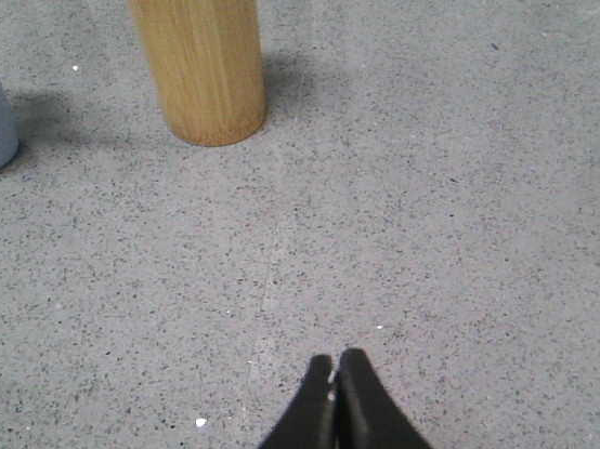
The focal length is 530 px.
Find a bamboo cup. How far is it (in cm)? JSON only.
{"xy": [201, 43], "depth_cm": 32.5}
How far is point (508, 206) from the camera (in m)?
0.378
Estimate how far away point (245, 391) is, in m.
0.292
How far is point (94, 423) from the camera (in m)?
0.280
